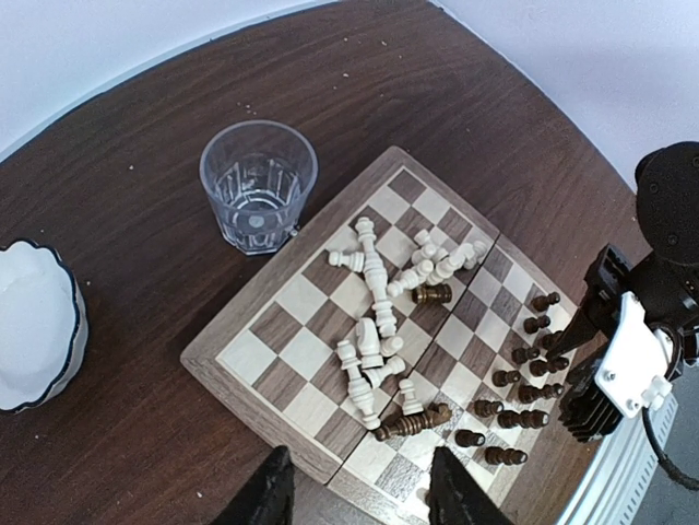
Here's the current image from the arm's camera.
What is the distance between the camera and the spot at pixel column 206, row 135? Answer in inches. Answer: 13.5in
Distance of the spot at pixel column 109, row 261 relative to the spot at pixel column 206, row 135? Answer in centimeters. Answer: 16.3cm
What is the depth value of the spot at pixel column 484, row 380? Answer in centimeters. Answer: 30.0cm
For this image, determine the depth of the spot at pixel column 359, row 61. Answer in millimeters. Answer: 442mm
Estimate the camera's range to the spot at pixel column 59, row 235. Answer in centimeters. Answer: 26.8cm
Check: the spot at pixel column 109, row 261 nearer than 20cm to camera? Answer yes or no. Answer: no
